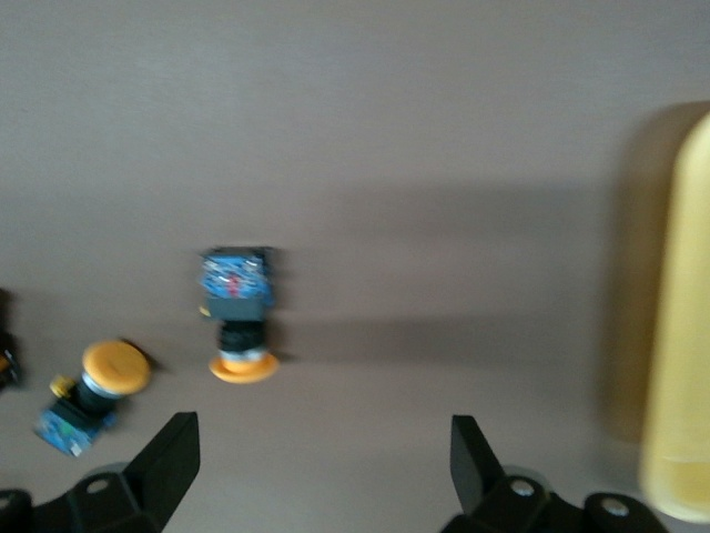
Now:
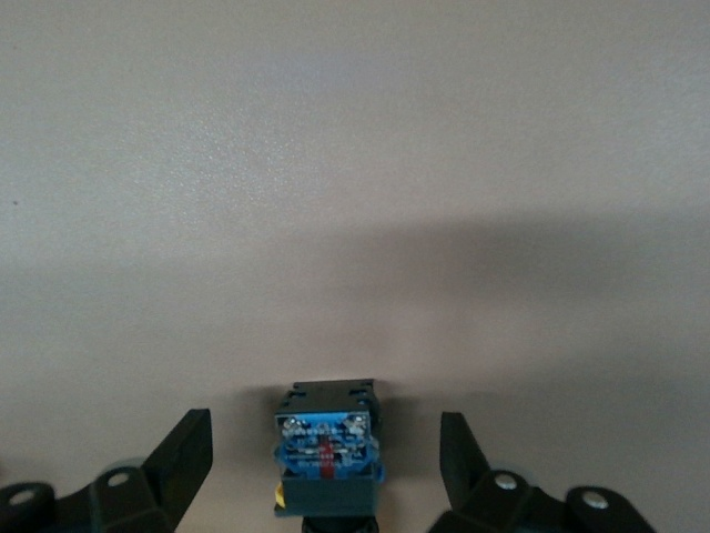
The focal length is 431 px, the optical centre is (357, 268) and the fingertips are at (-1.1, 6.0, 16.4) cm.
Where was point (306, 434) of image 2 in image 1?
[220, 270]
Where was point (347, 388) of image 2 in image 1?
[250, 249]
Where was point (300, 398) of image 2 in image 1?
[219, 252]
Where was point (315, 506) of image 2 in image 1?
[227, 314]
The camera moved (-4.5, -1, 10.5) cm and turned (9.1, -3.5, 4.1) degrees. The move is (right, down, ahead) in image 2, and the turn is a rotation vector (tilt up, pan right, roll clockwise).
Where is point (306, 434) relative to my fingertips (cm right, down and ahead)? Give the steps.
Same point in image 1: (220, 270)
Lens distortion: small
Corrected for the turn = (220, 270) rotated by (-9.1, 3.5, -4.1) degrees = (250, 347)
Shift in y = 347 − 434 = -87 px
Pixels from centre = 347 − 268 = 79 px
Depth = (focal length × move down − pixels from centre × move ahead) ÷ shift = (431 × (-1) − 79 × 10.5) ÷ (-87) = (-431 − 829.5) ÷ (-87) = -1260.5 ÷ (-87) = 14.5 cm
Right of the camera = (x − centre x) × depth ÷ focal length = (306 − 357) × 14.5 ÷ 431 = -1.7 cm
Down from the camera = (y − centre y) × depth ÷ focal length = (434 − 268) × 14.5 ÷ 431 = 5.6 cm
From the fingertips = (right, down, depth) − fingertips = (-1.7, 5.6, 14.5) − (-1.1, 6.0, 16.4) = (-0.6, -0.4, -1.9) cm
Between the fingers? yes
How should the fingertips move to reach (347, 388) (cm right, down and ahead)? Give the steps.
Same point in image 1: (250, 249)
Lens distortion: small
Corrected for the turn = (250, 249) rotated by (-9.1, 3.5, -4.1) degrees = (278, 324)
Shift in x = 278 − 347 = -69 px
Pixels from centre = 278 − 357 = -79 px
Depth = (focal length × move right − pixels from centre × move ahead) ÷ shift = (431 × (-4.5) − (-79) × 10.5) ÷ (-69) = (-1939.5 − (-829.5)) ÷ (-69) = -1110 ÷ (-69) = 16.1 cm
Right of the camera = (x − centre x) × depth ÷ focal length = (347 − 357) × 16.1 ÷ 431 = -0.4 cm
Down from the camera = (y − centre y) × depth ÷ focal length = (388 − 268) × 16.1 ÷ 431 = 4.5 cm
From the fingertips = (right, down, depth) − fingertips = (-0.4, 4.5, 16.1) − (-1.1, 6.0, 16.4) = (0.7, -1.5, -0.3) cm
Between the fingers? maybe
